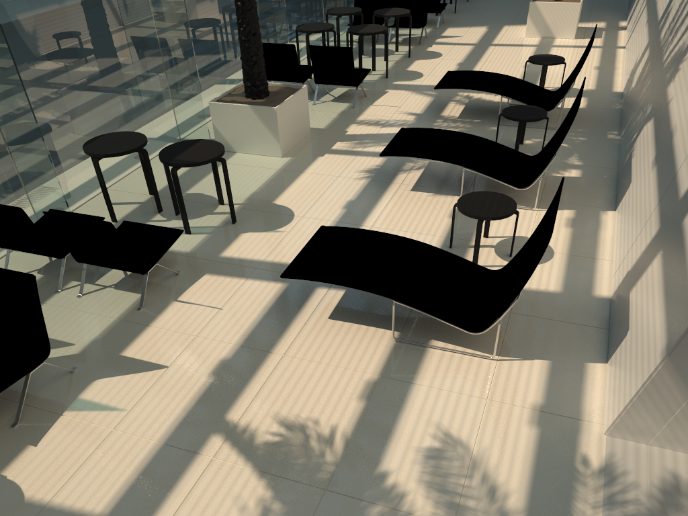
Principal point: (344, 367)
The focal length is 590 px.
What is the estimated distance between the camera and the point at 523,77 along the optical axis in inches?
403

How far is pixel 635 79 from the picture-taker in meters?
8.55

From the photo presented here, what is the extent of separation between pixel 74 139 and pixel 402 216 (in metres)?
3.85

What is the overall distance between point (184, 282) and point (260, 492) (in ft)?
8.81

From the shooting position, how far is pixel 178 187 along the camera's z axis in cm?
600

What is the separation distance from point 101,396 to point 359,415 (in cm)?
198

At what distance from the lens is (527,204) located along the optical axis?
21.6ft

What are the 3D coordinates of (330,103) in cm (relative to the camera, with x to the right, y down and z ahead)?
(-22, -428, 953)

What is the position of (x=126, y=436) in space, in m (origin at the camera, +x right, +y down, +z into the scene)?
(-1.54, 0.49, 4.14)

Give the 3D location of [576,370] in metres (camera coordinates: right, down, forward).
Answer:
(1.78, 0.03, 4.48)

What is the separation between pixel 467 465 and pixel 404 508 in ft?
1.78

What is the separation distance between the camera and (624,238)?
553 centimetres

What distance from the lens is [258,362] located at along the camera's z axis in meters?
4.70

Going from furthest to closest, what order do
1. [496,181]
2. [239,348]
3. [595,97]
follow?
1. [595,97]
2. [496,181]
3. [239,348]

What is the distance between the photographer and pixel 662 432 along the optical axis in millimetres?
3799

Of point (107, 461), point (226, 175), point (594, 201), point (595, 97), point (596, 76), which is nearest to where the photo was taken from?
point (107, 461)

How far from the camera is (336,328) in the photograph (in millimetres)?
4997

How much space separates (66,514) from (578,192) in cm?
617

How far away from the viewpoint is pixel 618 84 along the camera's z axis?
973cm

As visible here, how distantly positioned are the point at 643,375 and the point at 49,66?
646 cm

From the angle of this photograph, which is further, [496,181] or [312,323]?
[496,181]

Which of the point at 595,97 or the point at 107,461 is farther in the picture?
the point at 595,97

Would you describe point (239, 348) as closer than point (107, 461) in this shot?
No
